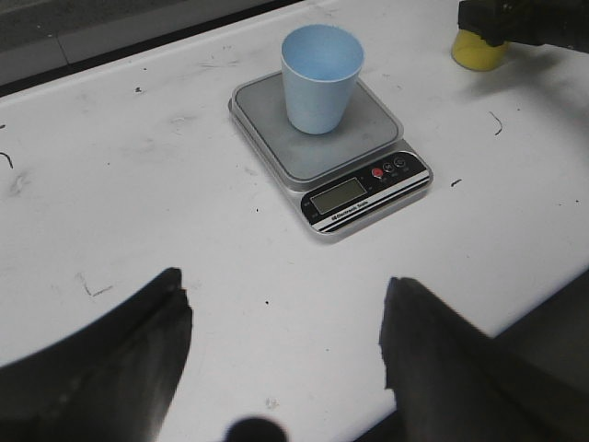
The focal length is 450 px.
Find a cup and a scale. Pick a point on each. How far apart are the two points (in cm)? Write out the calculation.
Cup: pixel (322, 54), depth ≈ 43.2 cm
Scale: pixel (344, 179), depth ≈ 45.0 cm
Gap across the image ≈ 12.0 cm
Depth gap = 45.0 − 43.2 = 1.8 cm
Straight-line distance = √(gap across the image² + depth gap²) = √(12.0² + 1.8²) = 12.1 cm
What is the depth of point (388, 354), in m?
0.11
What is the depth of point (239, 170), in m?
0.47
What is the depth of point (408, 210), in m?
0.46
